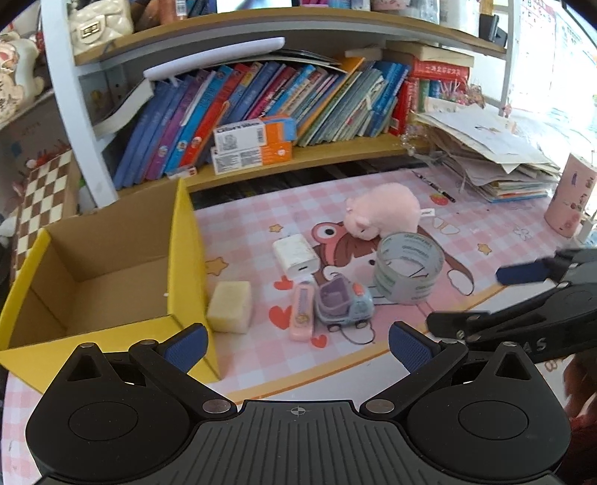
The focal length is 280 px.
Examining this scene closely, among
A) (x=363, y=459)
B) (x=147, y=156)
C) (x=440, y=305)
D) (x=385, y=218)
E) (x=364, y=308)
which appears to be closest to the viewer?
(x=363, y=459)

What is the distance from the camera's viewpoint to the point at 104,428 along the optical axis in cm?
4.3

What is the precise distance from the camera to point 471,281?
32.2 cm

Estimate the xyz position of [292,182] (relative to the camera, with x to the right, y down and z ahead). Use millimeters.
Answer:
(-15, -158, 570)

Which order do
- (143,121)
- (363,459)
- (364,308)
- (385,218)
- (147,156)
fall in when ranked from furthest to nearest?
(147,156) > (143,121) > (385,218) > (364,308) > (363,459)

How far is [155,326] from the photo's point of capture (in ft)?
0.557

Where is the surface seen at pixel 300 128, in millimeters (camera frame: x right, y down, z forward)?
(1, -256, 513)

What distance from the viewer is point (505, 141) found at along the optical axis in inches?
16.19

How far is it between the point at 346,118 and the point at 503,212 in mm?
377

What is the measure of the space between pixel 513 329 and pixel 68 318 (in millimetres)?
480

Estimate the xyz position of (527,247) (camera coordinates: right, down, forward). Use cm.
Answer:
(39.1, -1.7, 36.0)

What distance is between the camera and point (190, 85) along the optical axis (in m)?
0.399

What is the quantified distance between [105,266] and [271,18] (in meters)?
0.497

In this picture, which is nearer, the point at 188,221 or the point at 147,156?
the point at 188,221

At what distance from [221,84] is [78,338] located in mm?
456

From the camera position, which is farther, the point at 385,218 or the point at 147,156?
the point at 147,156

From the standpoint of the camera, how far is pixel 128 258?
36.0 cm

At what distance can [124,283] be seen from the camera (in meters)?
0.347

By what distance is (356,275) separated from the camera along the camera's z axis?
343 mm

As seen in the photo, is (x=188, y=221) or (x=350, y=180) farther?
(x=350, y=180)

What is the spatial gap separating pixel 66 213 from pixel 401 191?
0.531 meters

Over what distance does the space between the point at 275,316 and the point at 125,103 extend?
41.2cm

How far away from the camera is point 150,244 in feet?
1.172
